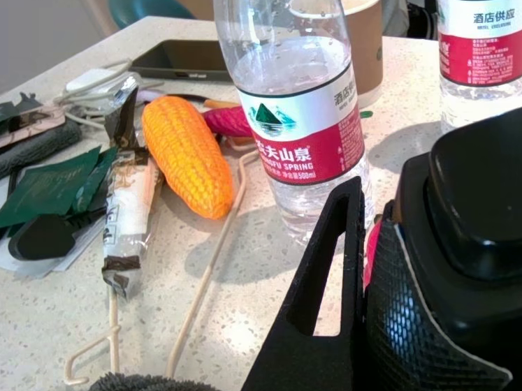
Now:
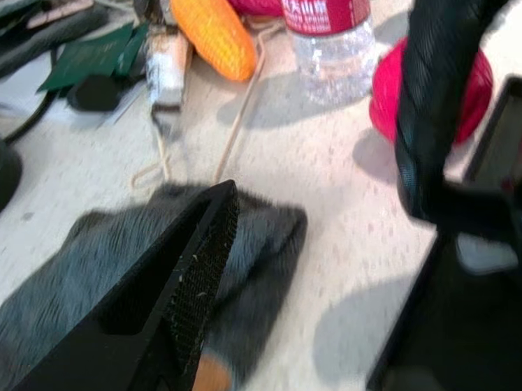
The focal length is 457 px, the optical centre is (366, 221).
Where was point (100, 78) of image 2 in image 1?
[52, 218]
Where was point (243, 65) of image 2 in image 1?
[217, 202]
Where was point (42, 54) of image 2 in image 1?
[0, 180]
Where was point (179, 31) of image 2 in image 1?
[149, 158]
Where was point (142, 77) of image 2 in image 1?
[103, 214]
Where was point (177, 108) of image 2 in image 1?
[136, 261]
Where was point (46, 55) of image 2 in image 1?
[5, 181]
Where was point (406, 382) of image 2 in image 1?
out of view
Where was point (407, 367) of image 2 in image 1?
out of view
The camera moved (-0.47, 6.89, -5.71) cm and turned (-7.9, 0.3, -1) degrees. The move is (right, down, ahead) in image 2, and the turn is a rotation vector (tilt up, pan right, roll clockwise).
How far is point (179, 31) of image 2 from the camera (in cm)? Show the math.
Same point in image 1: (149, 158)
Lens distortion: small
Corrected for the turn = (149, 158) rotated by (7.9, -0.3, 1) degrees = (141, 88)
Parallax in y = 88 - 31 = 57 px
Pixels from centre = 88 - 221 = -133 px
Depth = (focal length * move down - pixels from centre * move ahead) / parallax = (457 * 6.89 - (-133) * (-5.71)) / 57 = (3148.73 - 759.43) / 57 = 2389.3 / 57 = 41.9 cm
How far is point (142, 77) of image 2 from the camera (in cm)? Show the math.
Same point in image 1: (103, 214)
Lens distortion: small
Corrected for the turn = (103, 214) rotated by (7.9, -0.3, 1) degrees = (97, 146)
Parallax in y = 146 - 77 = 69 px
Pixels from centre = 146 - 221 = -75 px
Depth = (focal length * move down - pixels from centre * move ahead) / parallax = (457 * 6.89 - (-75) * (-5.71)) / 69 = (3148.73 - 428.25) / 69 = 2720.48 / 69 = 39.4 cm
